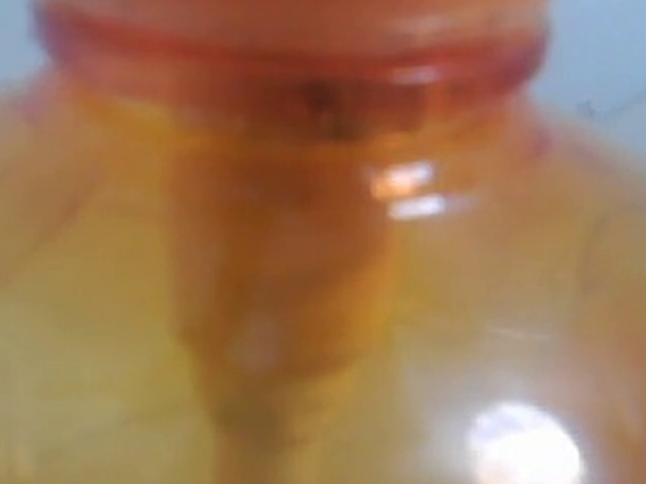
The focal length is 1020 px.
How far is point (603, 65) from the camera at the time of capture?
1.319 feet

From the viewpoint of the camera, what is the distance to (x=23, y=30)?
0.36 meters

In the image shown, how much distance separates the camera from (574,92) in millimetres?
407

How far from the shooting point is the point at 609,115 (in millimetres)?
412
